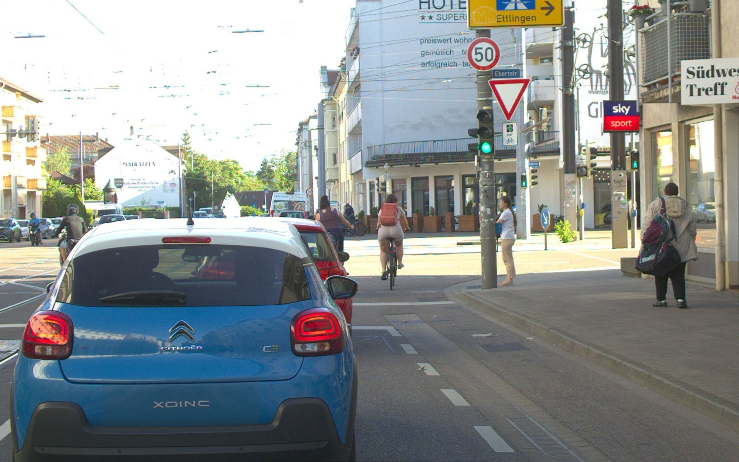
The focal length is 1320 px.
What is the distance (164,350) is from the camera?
6.06 m

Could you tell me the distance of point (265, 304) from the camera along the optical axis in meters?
6.32

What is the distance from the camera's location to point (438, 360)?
13750mm

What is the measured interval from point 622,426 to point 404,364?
430 cm

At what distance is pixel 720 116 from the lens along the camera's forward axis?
769 inches

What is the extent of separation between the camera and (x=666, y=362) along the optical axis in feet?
38.7

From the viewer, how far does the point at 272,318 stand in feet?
20.4

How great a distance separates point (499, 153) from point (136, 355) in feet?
197

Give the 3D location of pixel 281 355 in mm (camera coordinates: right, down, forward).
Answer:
(-401, 598, 6163)

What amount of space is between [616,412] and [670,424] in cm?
61

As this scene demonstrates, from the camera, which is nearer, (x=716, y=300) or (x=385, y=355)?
(x=385, y=355)

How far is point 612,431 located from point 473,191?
61.6m

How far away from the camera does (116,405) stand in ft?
19.8

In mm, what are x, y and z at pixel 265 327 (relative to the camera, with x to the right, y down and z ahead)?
(-481, 473, 6211)

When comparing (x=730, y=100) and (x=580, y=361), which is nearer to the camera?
(x=580, y=361)

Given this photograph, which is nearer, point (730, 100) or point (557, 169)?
point (730, 100)

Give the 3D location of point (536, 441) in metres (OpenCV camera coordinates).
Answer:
(1.16, 1.46, 9.00)

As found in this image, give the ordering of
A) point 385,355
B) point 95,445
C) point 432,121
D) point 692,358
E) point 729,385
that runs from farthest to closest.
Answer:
point 432,121, point 385,355, point 692,358, point 729,385, point 95,445

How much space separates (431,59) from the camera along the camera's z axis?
74.0 m

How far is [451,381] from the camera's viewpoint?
1202 cm

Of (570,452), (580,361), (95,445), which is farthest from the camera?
(580,361)

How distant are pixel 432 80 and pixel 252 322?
225 feet

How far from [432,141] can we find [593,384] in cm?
6294
